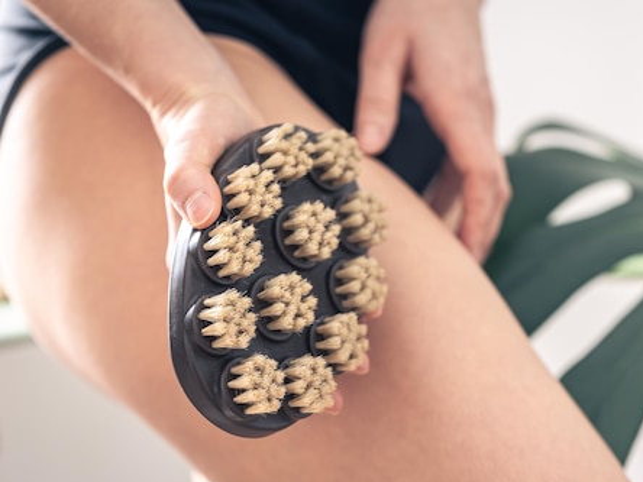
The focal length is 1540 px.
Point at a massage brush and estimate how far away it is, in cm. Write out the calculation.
Position in the image: (277, 281)
Edges: (236, 434), (314, 133)
Apparent size = sqrt((314 - 236)^2 + (434 - 133)^2) = 311 px
Physical size ≈ 12.5 cm
Distance = focal length * physical size / apparent size = 1540 * 12.5 / 311 = 61.9 cm
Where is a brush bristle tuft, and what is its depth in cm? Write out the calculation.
Position in the image: (312, 232)
Edges: (310, 201), (316, 261)
Apparent size = sqrt((316 - 310)^2 + (261 - 201)^2) = 60 px
Physical size ≈ 2.5 cm
Distance = focal length * physical size / apparent size = 1540 * 2.5 / 60 = 64.2 cm
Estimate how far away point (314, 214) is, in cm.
64.9
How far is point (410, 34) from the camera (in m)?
0.898
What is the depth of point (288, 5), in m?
0.876
